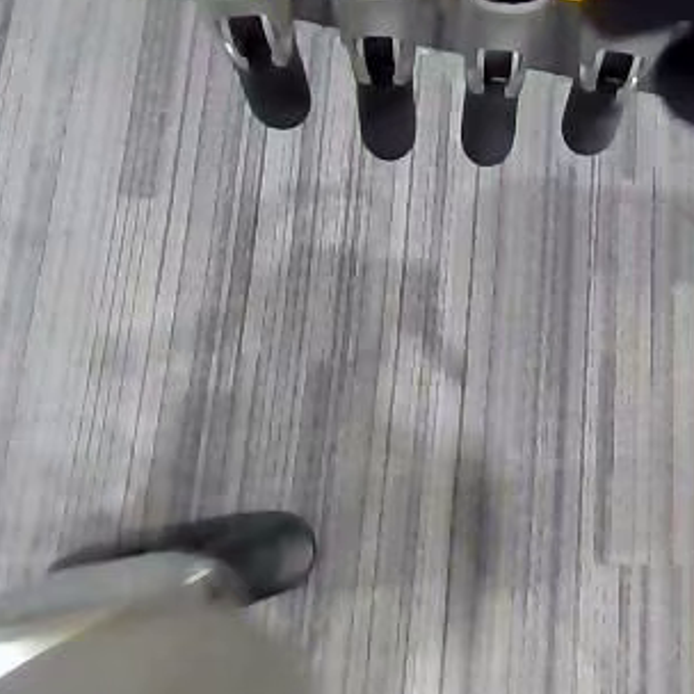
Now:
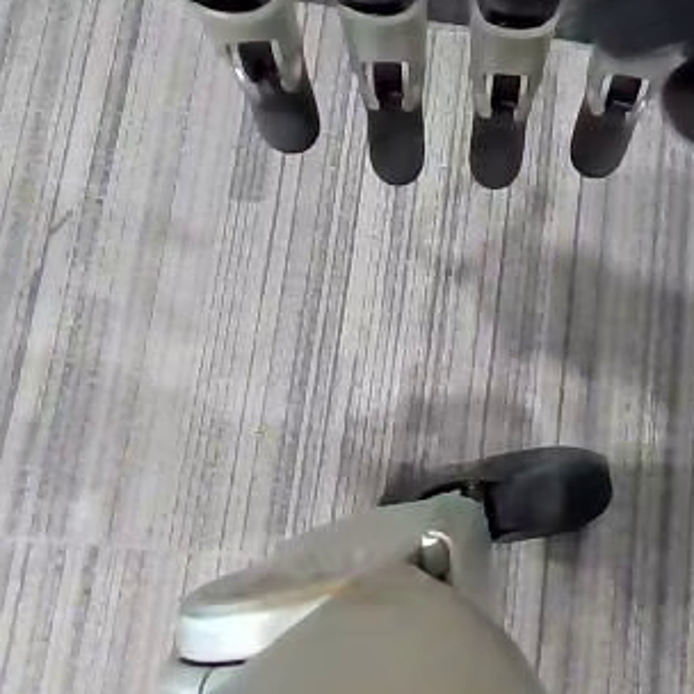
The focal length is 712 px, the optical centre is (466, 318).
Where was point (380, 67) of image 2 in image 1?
moved
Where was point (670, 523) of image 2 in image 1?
[561, 500]
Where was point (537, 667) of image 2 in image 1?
[444, 646]
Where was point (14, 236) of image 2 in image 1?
out of view
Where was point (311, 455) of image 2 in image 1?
[213, 455]
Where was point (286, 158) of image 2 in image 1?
[181, 154]
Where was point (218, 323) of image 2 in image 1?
[109, 323]
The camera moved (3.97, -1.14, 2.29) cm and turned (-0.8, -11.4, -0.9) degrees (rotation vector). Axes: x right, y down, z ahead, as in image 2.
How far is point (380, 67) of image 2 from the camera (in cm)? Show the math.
Match in image 1: it moved, so can't triangulate
Depth by eye ≈ 16.6 cm
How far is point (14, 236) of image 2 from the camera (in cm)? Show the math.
Match in image 1: out of view, so can't triangulate
Depth by eye ≈ 58.9 cm
